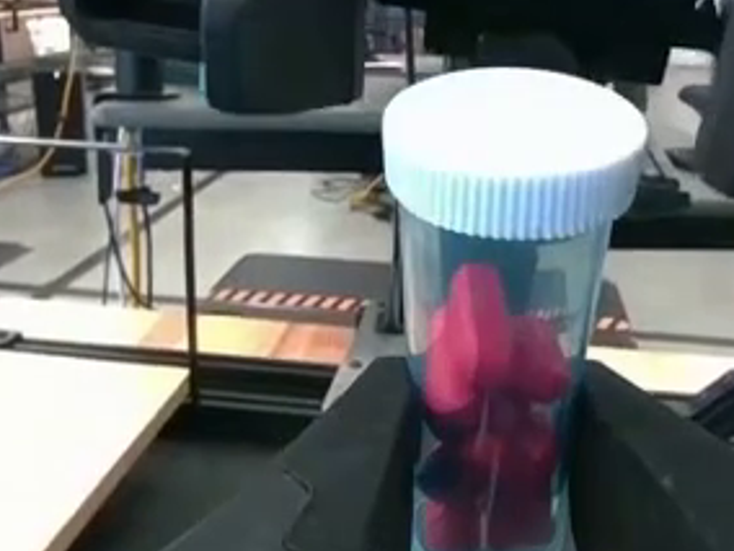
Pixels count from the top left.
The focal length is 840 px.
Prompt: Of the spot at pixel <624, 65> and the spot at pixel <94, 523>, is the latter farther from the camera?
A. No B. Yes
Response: B.

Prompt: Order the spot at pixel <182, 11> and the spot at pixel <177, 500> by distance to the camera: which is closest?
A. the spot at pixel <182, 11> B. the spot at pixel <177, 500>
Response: A.

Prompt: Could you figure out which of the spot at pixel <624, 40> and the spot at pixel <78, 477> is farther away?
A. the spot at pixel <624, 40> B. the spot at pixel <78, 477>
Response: B.

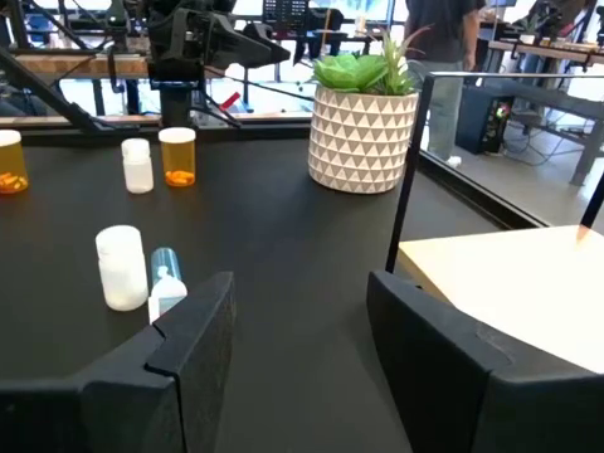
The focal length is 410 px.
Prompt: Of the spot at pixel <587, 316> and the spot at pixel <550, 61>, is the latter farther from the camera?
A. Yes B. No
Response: A.

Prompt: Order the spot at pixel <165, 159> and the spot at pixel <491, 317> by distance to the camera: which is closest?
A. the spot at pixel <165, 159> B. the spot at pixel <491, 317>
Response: B.

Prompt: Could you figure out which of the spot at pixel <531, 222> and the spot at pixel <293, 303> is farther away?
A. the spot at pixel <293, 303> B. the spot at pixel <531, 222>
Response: B.

